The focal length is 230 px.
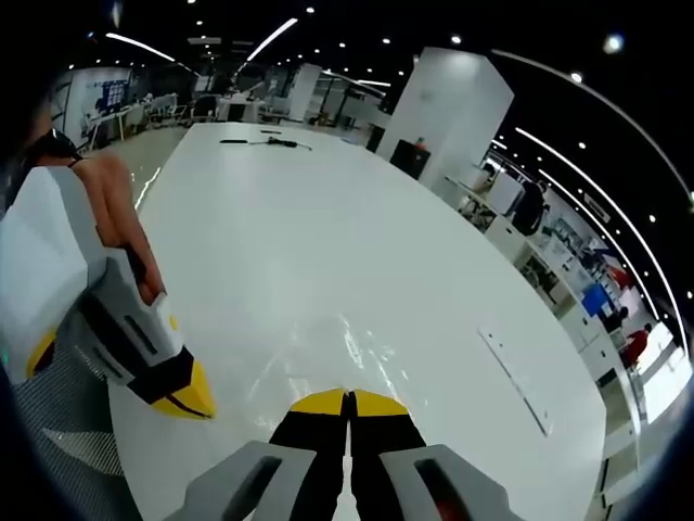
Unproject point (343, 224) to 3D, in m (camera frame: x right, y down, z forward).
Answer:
(-0.013, -0.112, 0.496)

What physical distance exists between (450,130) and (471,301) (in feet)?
7.609

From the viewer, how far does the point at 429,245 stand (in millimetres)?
580

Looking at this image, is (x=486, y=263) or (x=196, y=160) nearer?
(x=196, y=160)

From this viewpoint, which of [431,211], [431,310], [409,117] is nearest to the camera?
[431,310]

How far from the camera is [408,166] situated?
7.052ft

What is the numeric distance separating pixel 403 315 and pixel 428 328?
0.050 meters

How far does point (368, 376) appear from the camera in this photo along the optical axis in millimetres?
256

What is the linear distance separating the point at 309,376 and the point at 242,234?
25.9cm

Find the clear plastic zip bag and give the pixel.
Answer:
[325, 358]

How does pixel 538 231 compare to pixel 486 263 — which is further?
pixel 538 231

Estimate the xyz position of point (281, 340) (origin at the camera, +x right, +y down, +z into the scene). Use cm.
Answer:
(-8.0, 7.7, 25.2)

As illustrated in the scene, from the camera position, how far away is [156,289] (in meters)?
0.095

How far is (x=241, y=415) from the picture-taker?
17.2cm

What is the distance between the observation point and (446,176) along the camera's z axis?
2.278 meters

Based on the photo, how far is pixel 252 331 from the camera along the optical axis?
24.4 cm

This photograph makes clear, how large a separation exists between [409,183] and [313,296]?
91.7 centimetres

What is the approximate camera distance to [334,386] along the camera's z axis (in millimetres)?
232
